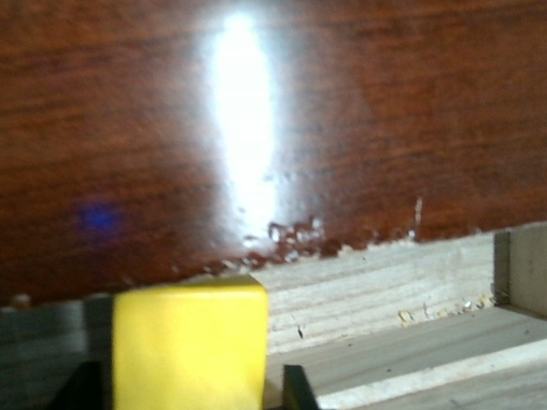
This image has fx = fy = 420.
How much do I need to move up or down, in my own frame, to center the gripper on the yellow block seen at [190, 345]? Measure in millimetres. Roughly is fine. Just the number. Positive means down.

-28

